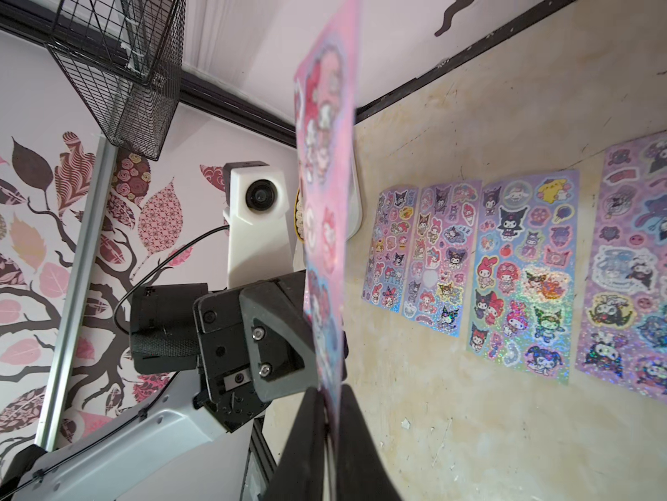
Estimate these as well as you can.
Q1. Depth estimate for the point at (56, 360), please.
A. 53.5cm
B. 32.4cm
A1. A

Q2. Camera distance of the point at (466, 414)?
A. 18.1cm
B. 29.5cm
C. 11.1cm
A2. B

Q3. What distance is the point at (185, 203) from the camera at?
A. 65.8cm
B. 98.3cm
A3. A

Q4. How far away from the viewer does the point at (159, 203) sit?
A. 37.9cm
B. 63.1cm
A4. B

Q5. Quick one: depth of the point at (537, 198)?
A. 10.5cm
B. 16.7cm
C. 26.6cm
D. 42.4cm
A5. C

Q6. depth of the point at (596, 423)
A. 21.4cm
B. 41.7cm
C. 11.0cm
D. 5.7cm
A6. A

